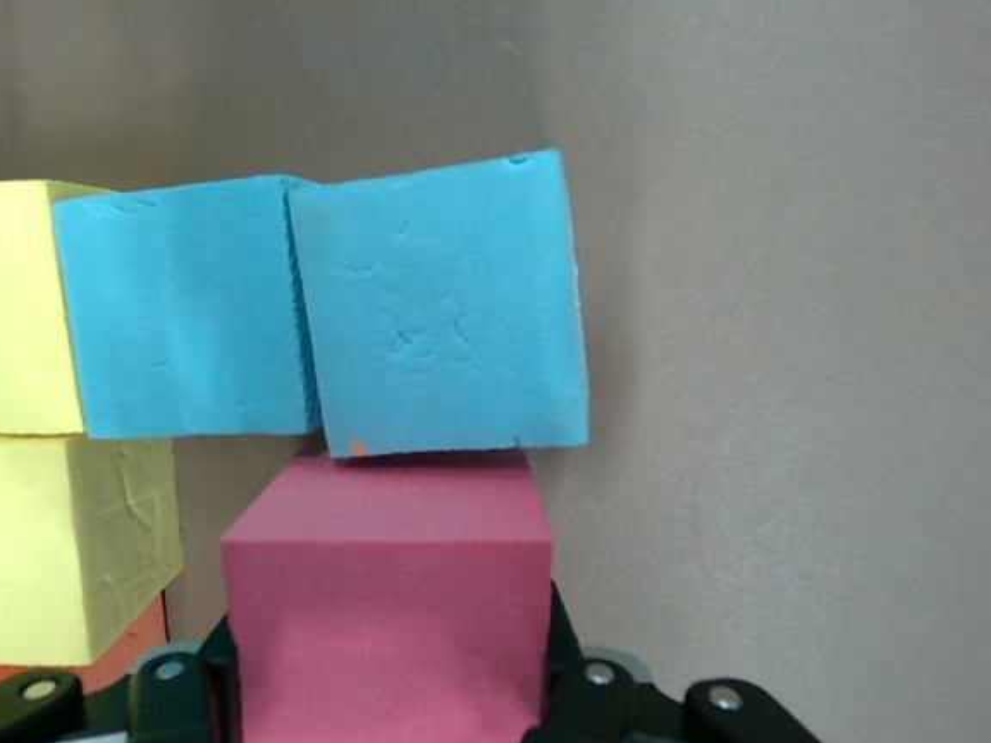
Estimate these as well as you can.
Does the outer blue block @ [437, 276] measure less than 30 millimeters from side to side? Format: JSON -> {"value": false}
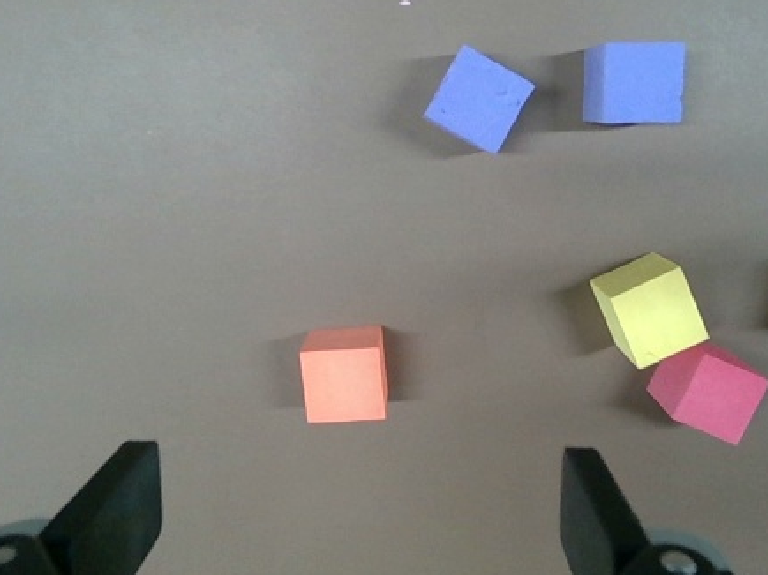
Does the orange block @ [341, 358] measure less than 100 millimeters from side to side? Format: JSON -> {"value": true}
